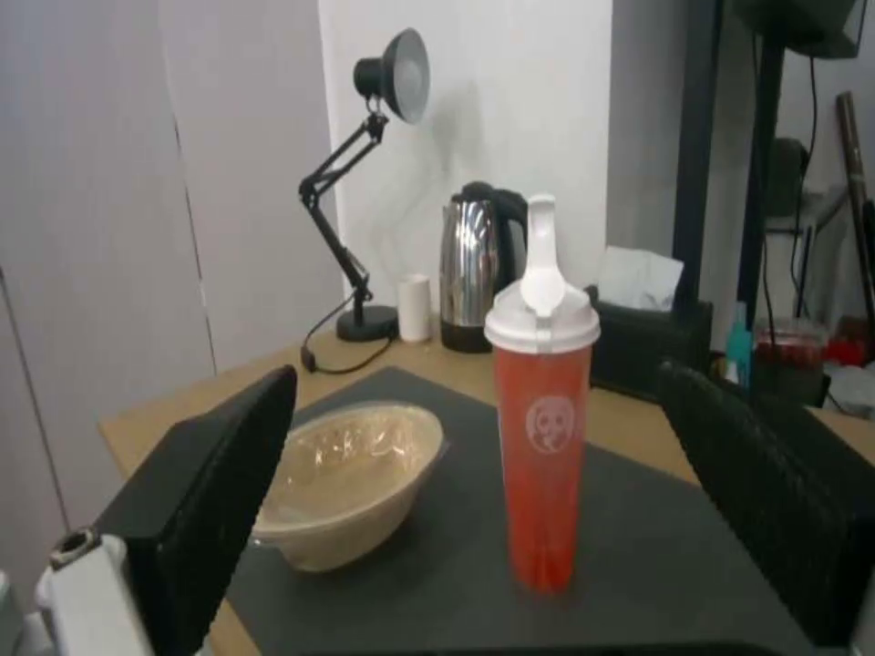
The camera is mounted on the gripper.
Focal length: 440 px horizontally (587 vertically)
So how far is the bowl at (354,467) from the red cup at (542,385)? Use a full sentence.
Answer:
The distance of the bowl at (354,467) from the red cup at (542,385) is about 25.5 cm.
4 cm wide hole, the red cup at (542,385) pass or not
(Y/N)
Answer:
N
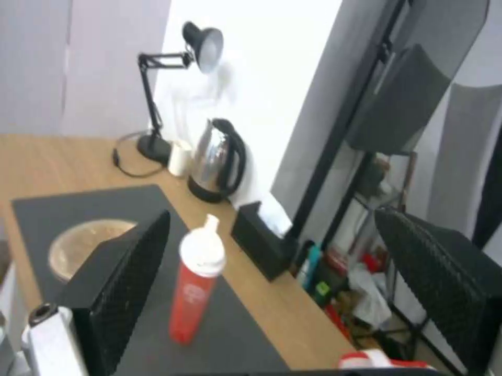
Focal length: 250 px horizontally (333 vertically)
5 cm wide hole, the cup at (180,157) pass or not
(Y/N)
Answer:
N
